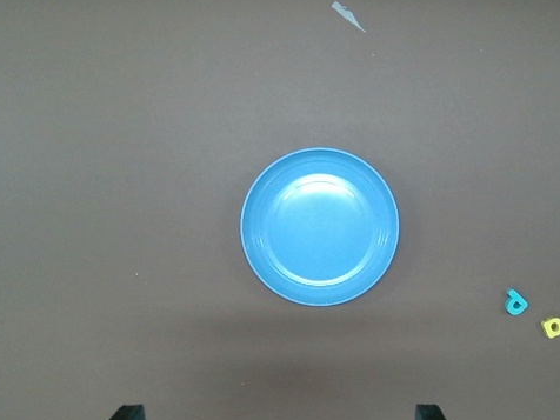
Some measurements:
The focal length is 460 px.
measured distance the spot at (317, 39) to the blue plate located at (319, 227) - 0.24 m.
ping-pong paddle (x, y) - Not found.
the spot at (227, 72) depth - 0.60 m.
